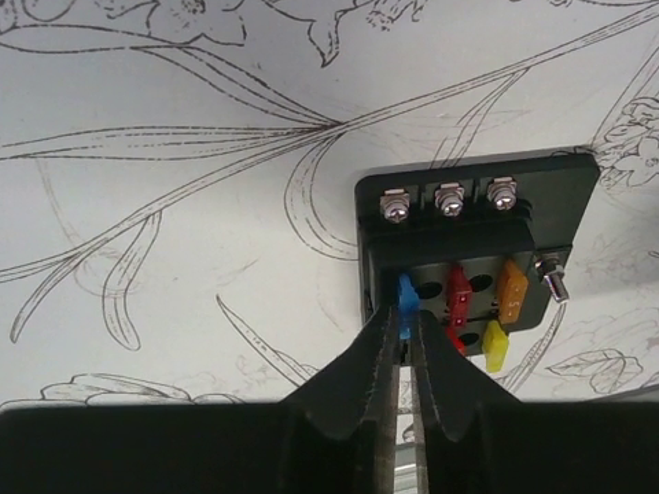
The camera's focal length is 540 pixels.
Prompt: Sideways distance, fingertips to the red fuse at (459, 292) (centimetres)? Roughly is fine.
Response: It comes to 2 cm to the right.

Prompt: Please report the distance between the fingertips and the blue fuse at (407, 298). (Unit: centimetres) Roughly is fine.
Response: roughly 1 cm

